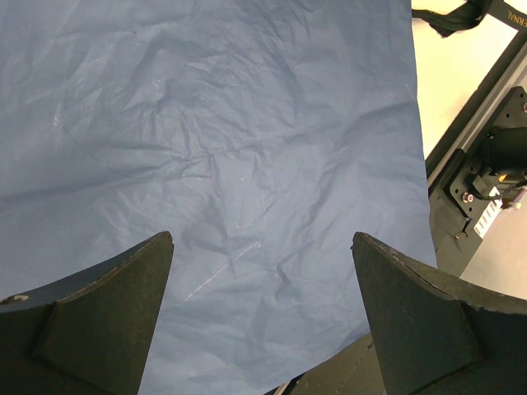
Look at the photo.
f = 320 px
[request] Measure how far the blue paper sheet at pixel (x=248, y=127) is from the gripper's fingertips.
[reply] 0.197 m.
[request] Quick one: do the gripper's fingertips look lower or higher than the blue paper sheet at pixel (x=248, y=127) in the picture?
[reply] Lower.
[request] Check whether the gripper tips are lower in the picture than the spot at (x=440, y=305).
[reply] No.
